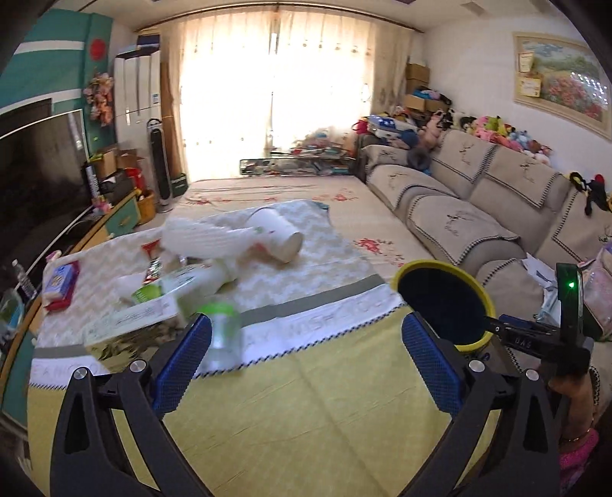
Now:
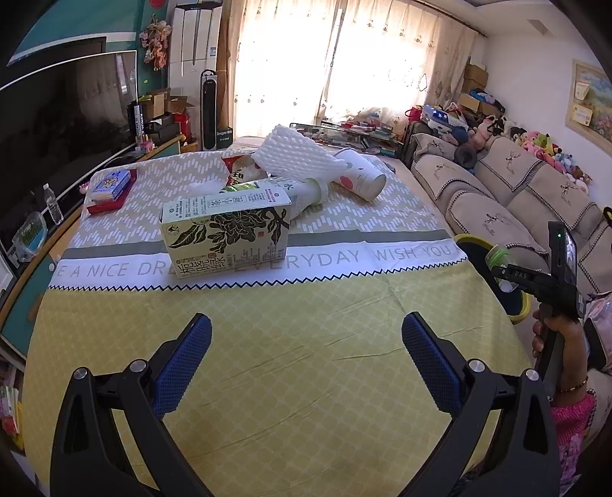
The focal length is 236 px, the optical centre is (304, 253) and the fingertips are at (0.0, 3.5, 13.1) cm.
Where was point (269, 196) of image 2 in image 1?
[158, 309]
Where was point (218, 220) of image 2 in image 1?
[124, 338]
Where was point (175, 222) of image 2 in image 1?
[93, 344]
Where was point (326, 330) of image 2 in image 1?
[235, 420]
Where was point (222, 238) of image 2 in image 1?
[134, 349]
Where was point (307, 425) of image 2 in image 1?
out of view
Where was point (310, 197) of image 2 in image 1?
[219, 280]
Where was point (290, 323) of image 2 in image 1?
[203, 415]
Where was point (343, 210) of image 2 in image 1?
[258, 282]
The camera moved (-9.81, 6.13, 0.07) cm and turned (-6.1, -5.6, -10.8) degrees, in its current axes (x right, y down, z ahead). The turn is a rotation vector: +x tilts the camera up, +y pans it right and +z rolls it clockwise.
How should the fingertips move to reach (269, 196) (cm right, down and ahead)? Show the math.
Same point in image 1: (158, 309)
Lens distortion: too large to triangulate
Estimated depth ≈ 22.1 cm
Right of the camera ≈ -3.4 cm
Down from the camera ≈ -5.5 cm
Offset = (right, down, depth) − fingertips = (-3.4, -5.5, 22.1) − (0.0, 3.5, 13.1) = (-3.4, -9.0, 9.0) cm
Between the fingers? no
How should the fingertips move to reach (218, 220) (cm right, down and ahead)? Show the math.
Same point in image 1: (124, 338)
Lens distortion: too large to triangulate
Estimated depth ≈ 19.9 cm
Right of the camera ≈ -7.6 cm
Down from the camera ≈ -2.9 cm
Offset = (right, down, depth) − fingertips = (-7.6, -2.9, 19.9) − (0.0, 3.5, 13.1) = (-7.6, -6.4, 6.8) cm
Between the fingers? no
